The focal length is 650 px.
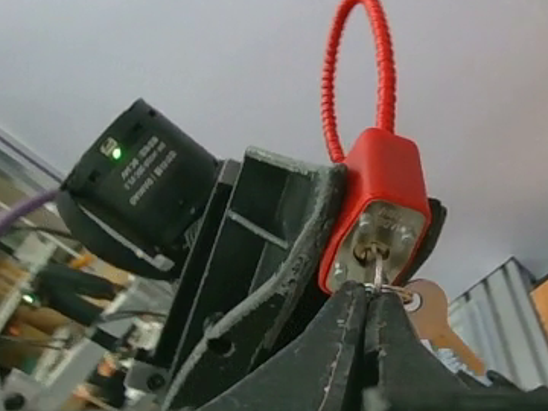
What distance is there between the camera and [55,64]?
0.715m

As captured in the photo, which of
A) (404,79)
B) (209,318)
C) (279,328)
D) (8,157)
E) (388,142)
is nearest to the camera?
(388,142)

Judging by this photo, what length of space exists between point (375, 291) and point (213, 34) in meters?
0.580

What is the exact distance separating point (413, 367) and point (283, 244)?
0.116m

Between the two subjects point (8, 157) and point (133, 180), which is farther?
point (8, 157)

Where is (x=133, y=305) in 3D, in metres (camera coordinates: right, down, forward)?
(-0.162, 0.119, 0.814)

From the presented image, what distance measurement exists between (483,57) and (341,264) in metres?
0.561

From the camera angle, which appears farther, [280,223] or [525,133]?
[525,133]

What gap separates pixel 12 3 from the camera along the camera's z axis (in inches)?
27.13

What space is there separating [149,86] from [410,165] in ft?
1.928

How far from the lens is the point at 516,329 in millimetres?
684

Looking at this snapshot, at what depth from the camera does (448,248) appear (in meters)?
0.774

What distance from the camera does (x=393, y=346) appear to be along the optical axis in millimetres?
101

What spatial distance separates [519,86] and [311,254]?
0.575 m

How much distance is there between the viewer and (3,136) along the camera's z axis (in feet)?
2.472

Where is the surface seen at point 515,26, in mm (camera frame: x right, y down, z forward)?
(244, -182, 633)

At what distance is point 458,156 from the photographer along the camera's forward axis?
0.710 m

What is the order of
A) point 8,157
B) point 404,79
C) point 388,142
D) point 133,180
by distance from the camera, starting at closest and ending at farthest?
point 388,142
point 133,180
point 404,79
point 8,157

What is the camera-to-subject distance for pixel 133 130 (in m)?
0.298

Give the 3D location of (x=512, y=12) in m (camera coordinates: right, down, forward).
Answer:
(0.238, -0.194, 0.627)

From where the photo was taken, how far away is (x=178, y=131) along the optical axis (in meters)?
0.307

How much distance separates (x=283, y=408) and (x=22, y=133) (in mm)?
736

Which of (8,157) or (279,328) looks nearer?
(279,328)
